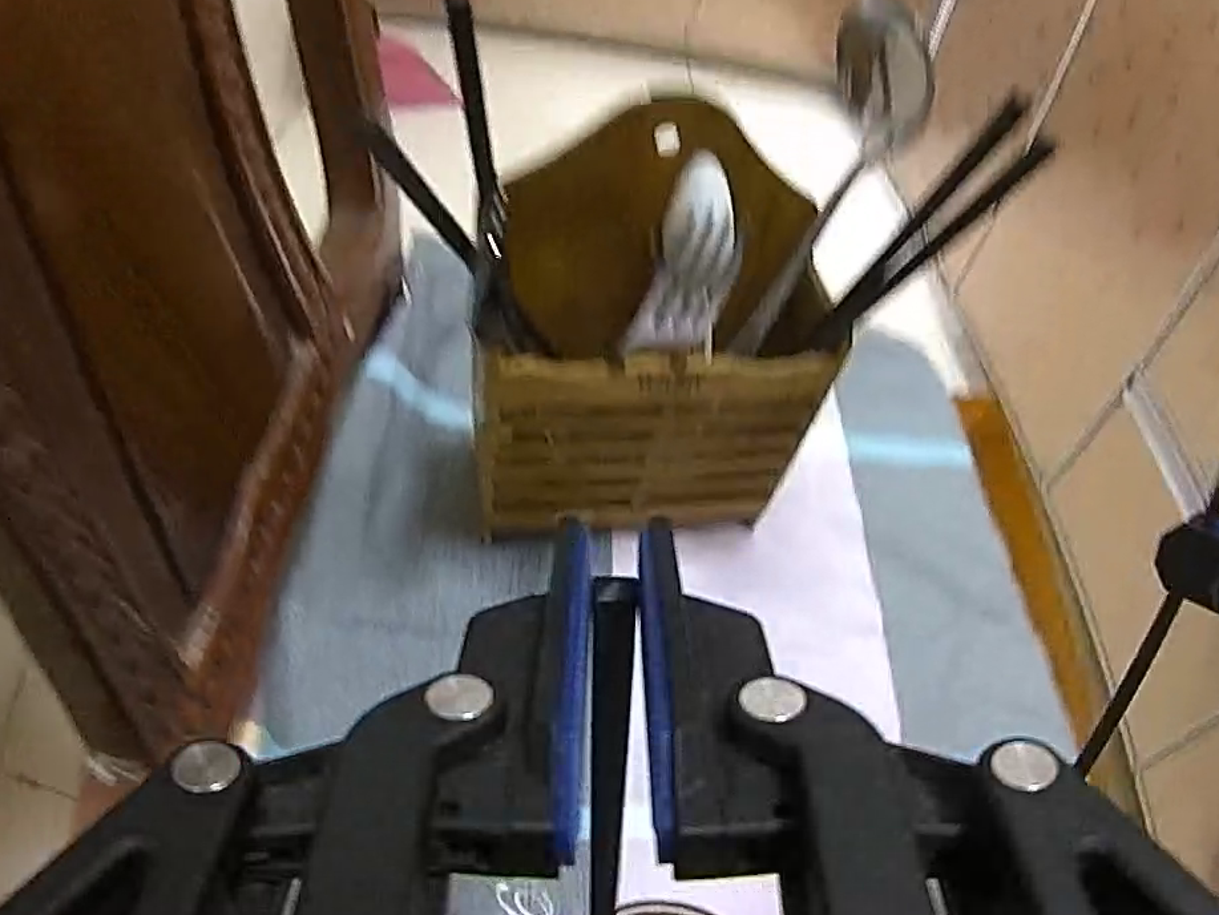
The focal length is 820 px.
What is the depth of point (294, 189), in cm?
127.2
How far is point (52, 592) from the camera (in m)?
0.15
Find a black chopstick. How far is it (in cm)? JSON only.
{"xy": [606, 833], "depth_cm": 12.5}
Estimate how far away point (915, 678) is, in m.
0.35
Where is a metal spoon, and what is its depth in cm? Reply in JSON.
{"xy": [883, 61], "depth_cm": 31.7}
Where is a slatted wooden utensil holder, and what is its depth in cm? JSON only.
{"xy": [657, 440], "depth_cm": 33.6}
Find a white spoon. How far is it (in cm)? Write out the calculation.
Position in the image: (699, 234)
Edges: (660, 251), (736, 277)
Size in pixels = √((736 − 660)² + (277 − 251)²) = 80 px
True size ≈ 3.2 cm
Depth = focal length × true size ÷ size in pixels = 820 × 3.2 ÷ 80 = 32.8 cm
